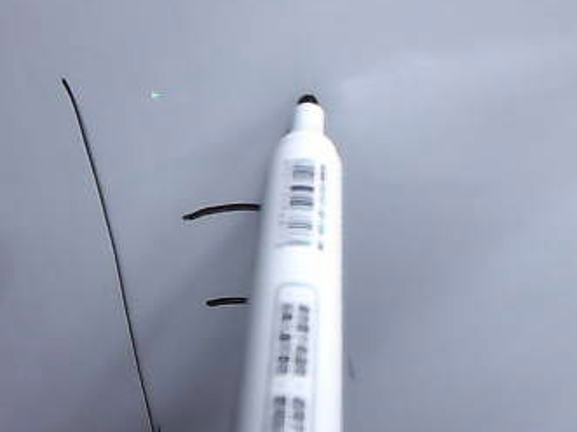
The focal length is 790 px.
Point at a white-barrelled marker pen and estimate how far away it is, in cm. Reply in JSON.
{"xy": [291, 352], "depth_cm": 10.8}
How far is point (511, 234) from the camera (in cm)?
17.4
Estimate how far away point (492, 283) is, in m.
0.182
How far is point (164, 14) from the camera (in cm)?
18.5
